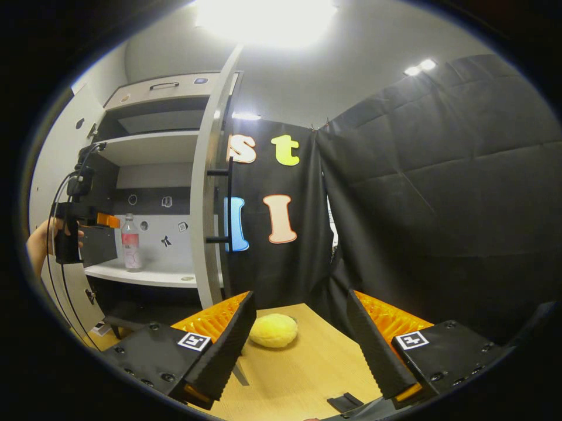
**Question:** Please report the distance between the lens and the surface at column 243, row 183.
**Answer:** The camera is 1010 millimetres from the surface at column 243, row 183.

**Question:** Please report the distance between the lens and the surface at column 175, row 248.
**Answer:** The camera is 688 millimetres from the surface at column 175, row 248.

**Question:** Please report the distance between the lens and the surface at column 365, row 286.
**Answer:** The camera is 769 millimetres from the surface at column 365, row 286.

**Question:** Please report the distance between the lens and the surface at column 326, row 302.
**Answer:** The camera is 988 millimetres from the surface at column 326, row 302.

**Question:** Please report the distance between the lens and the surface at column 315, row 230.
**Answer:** The camera is 1078 millimetres from the surface at column 315, row 230.

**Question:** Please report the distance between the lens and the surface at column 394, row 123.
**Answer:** The camera is 671 millimetres from the surface at column 394, row 123.

